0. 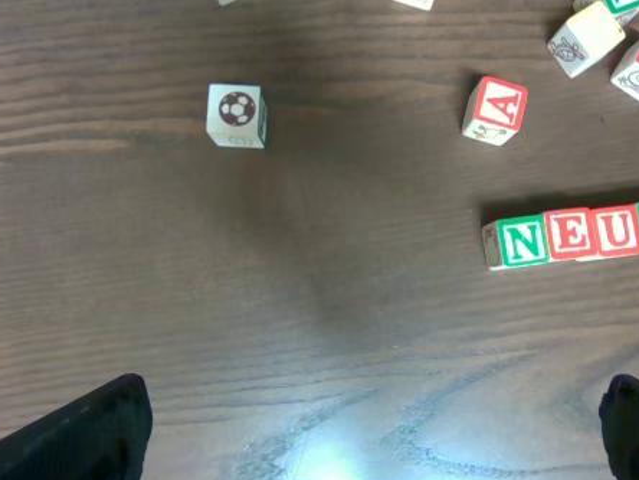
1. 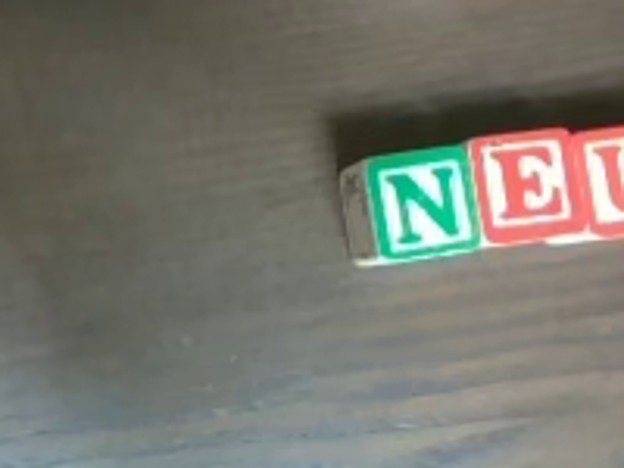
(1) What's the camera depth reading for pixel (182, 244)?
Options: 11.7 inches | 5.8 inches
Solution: 11.7 inches
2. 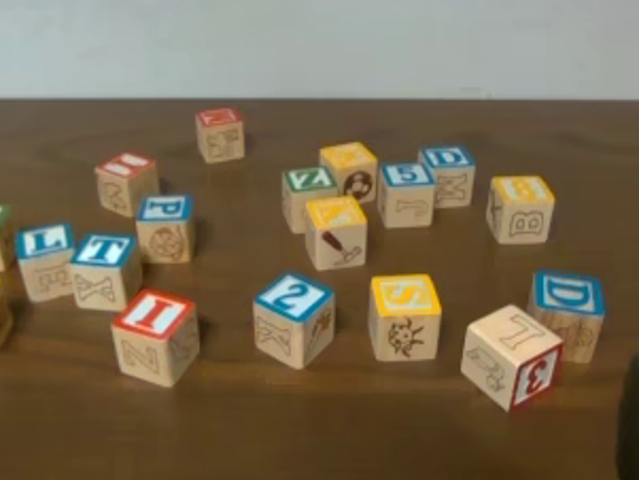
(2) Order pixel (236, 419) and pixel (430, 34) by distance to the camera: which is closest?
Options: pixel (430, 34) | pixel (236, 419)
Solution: pixel (236, 419)
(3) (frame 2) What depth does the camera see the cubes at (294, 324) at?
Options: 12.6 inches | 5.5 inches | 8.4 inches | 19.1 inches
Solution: 12.6 inches
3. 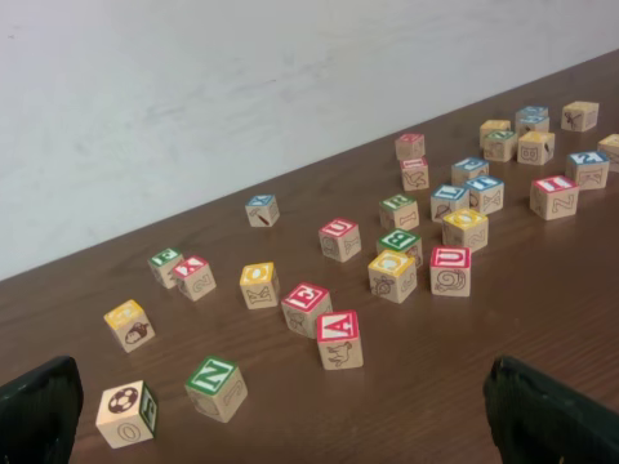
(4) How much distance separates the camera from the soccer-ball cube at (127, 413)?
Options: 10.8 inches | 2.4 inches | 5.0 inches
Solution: 10.8 inches
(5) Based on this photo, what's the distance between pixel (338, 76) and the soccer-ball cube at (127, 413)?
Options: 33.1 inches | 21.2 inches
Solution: 21.2 inches
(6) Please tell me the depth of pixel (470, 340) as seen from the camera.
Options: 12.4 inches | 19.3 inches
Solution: 12.4 inches
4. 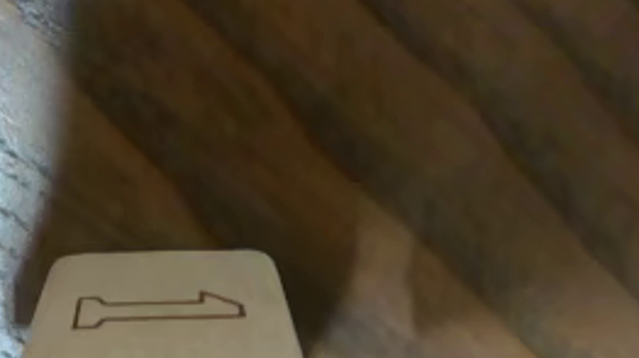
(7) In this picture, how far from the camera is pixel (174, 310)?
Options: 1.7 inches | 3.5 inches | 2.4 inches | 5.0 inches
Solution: 3.5 inches
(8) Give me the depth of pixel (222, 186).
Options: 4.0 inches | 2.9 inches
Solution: 4.0 inches
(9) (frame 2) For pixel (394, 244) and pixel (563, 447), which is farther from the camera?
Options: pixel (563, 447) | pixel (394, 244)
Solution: pixel (394, 244)
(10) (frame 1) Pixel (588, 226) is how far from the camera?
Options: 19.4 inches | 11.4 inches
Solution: 11.4 inches
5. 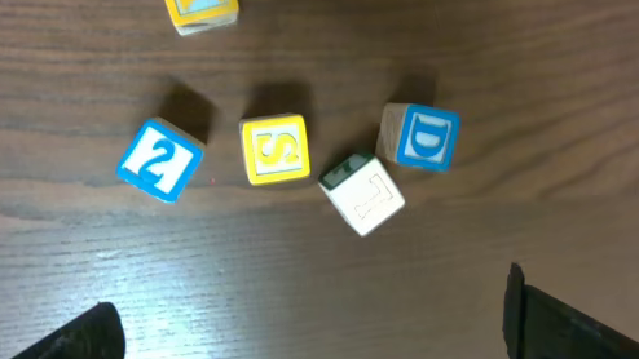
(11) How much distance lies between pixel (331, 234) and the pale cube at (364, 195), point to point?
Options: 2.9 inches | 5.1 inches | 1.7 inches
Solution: 1.7 inches
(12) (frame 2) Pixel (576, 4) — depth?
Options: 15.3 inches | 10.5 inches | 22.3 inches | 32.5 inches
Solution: 22.3 inches
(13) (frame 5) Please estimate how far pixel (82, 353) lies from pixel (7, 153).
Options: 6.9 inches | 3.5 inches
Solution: 6.9 inches
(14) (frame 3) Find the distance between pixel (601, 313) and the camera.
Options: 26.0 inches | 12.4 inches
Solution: 12.4 inches
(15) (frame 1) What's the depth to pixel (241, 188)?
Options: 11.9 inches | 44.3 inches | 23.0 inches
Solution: 11.9 inches
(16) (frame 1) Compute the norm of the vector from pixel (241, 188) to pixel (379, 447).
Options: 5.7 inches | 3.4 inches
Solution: 3.4 inches
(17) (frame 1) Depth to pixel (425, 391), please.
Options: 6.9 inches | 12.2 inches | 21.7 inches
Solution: 12.2 inches
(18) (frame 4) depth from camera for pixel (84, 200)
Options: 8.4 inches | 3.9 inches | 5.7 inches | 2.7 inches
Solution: 3.9 inches
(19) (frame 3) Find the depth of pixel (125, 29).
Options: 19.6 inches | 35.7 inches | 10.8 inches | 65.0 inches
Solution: 19.6 inches
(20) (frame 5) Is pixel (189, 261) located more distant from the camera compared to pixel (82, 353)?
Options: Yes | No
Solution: Yes
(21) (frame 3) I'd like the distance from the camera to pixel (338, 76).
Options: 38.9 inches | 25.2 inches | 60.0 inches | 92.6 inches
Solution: 25.2 inches
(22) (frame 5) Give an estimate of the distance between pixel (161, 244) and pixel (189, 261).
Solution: 0.7 inches
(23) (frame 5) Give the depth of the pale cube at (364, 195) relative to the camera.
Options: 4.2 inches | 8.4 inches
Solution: 8.4 inches
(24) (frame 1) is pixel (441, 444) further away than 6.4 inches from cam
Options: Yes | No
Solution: Yes
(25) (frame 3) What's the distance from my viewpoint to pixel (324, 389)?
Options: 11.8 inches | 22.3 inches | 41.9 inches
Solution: 11.8 inches
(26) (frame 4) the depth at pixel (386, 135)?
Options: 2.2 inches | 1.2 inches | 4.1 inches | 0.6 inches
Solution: 4.1 inches
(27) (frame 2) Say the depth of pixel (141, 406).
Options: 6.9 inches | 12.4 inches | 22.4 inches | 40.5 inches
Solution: 12.4 inches
